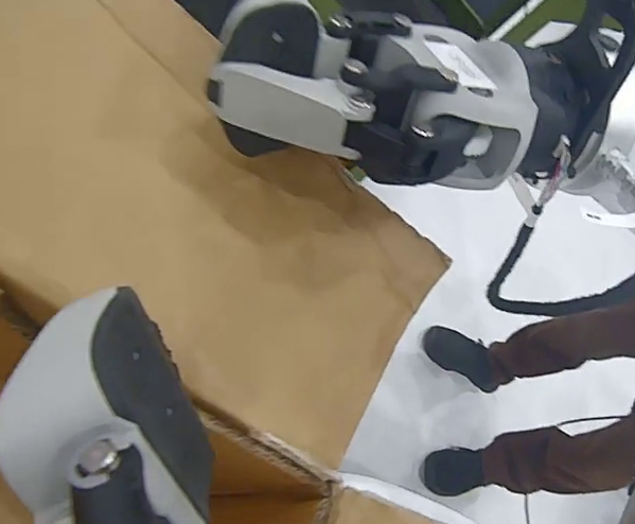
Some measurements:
I want to know how far the spot at pixel (376, 45) is from the camera. -> 0.21 m
Depth to the spot at pixel (447, 216), please. -> 1.52 m
What distance separates the spot at pixel (614, 377) from the camera? -> 1.58 m
Say whether the spot at pixel (108, 150) is located less than 0.08 m from the camera that shot this. Yes or no? -> no
Depth order question: does the spot at pixel (598, 499) come after the spot at pixel (22, 225) going away from the camera? Yes or no? -> yes
The spot at pixel (598, 499) to the spot at pixel (447, 216), how far? -> 0.98 m
the depth at the spot at pixel (517, 402)? -> 1.34 m
dist the spot at pixel (22, 225) to the spot at pixel (108, 150)? -> 0.04 m
